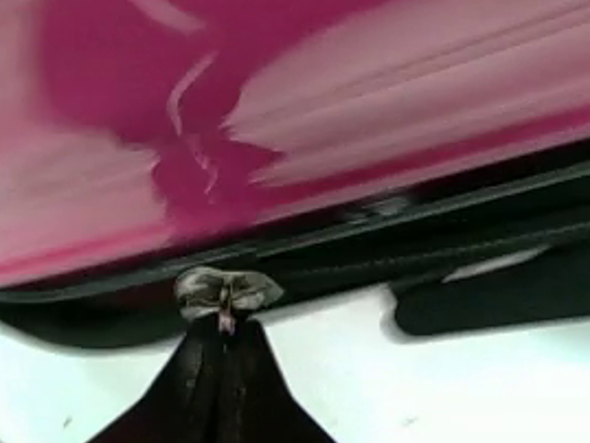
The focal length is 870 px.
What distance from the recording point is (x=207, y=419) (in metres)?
0.098

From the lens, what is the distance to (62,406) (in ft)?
1.001

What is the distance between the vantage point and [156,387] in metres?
0.109

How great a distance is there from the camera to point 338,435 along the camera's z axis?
25.8 cm

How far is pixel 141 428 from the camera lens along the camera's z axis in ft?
0.312

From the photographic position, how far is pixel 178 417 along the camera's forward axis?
0.321 ft

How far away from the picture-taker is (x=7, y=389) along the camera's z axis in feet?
1.040

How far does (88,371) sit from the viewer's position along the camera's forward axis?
300 mm
